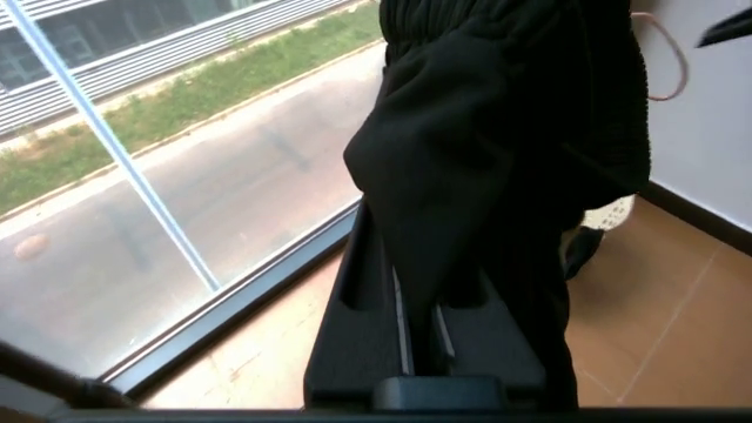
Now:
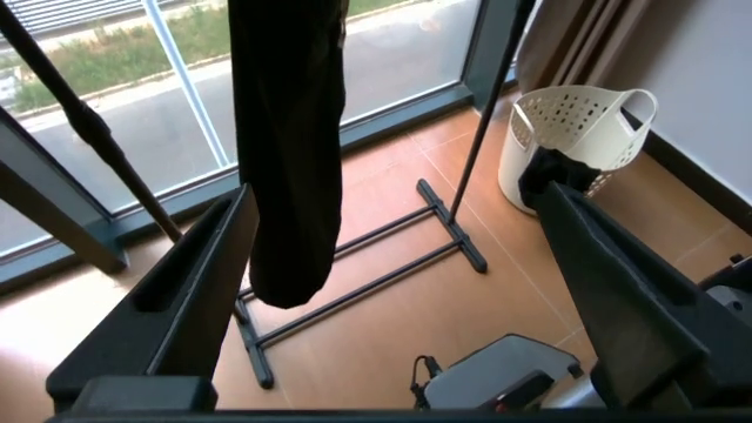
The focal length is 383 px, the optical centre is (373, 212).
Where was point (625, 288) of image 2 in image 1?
on the gripper
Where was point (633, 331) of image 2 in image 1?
on the gripper
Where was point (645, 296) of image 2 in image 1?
on the gripper
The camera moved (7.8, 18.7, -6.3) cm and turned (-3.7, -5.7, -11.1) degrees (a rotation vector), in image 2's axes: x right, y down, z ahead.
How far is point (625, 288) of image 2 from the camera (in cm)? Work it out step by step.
Match in image 1: it moves with the camera, so can't triangulate
Depth by eye ≈ 11.9 cm
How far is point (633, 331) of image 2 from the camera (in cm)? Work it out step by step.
Match in image 1: it moves with the camera, so can't triangulate
Depth by eye ≈ 11.5 cm
